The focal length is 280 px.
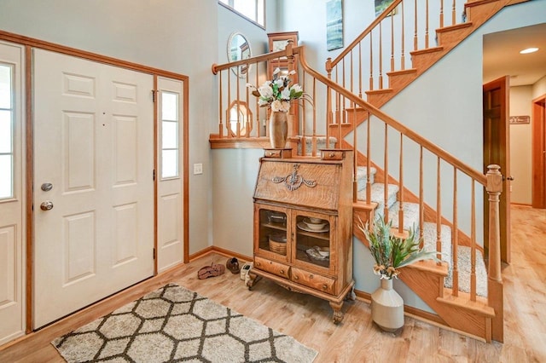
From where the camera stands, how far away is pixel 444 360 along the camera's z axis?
65.2 inches

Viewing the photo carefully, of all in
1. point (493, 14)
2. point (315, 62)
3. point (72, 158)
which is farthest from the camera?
point (315, 62)

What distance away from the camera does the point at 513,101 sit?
223 inches

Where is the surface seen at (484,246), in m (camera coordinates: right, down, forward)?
(2.29, 0.71, 2.99)

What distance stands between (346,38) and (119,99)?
11.1ft

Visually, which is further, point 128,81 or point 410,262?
point 128,81

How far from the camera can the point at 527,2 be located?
2404mm

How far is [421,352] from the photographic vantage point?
5.67ft

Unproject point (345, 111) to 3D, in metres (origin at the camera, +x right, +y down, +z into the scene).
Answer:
(0.93, -0.90, 3.51)

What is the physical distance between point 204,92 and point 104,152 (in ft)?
4.41

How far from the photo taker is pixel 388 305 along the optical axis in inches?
74.2

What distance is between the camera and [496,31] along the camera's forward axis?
2557mm

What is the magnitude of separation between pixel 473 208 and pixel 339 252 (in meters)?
0.95

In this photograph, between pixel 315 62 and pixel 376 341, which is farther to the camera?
pixel 315 62

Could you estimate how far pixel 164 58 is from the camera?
2764 millimetres

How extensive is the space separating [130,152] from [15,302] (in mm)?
1350

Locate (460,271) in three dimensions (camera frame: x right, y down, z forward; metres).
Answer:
(1.52, 0.73, 2.24)

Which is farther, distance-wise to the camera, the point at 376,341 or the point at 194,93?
the point at 194,93

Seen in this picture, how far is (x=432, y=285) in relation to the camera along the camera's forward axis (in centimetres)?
198

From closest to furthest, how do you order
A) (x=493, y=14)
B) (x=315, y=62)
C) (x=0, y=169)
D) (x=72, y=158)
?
(x=0, y=169) → (x=72, y=158) → (x=493, y=14) → (x=315, y=62)

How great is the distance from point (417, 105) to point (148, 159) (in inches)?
111

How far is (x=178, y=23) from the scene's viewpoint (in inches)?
114

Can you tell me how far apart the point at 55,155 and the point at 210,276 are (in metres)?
1.67
